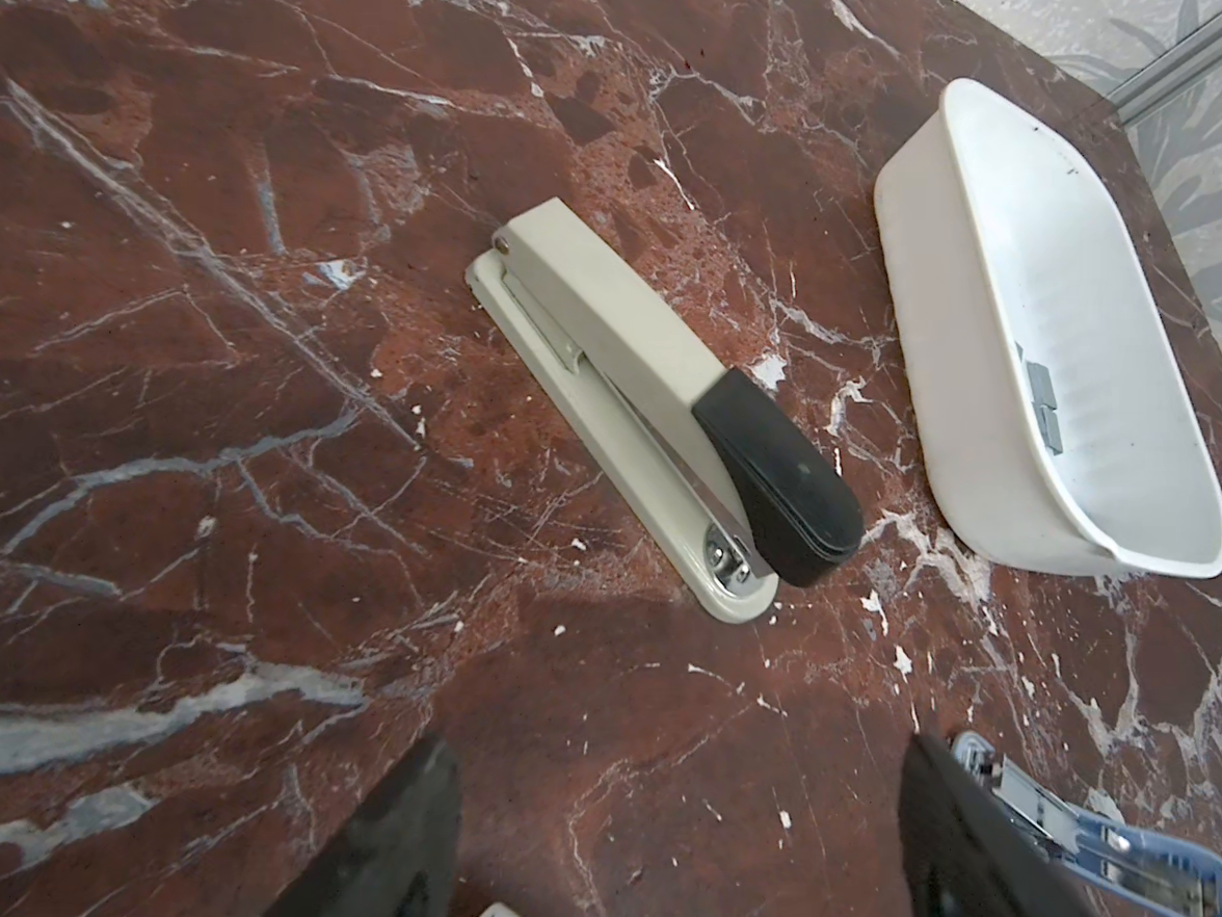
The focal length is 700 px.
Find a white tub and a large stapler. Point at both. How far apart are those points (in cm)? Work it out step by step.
White tub: pixel (1043, 245), depth ~ 45.2 cm
Large stapler: pixel (738, 497), depth ~ 21.7 cm
Gap across the image ~ 24.6 cm
Depth gap = 45.2 - 21.7 = 23.5 cm
Total distance = sqrt(gap across the image**2 + depth gap**2) = sqrt(24.6**2 + 23.5**2) = 34.0 cm
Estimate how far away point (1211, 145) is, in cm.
73.4
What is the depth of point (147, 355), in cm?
18.3
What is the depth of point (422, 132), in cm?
25.6
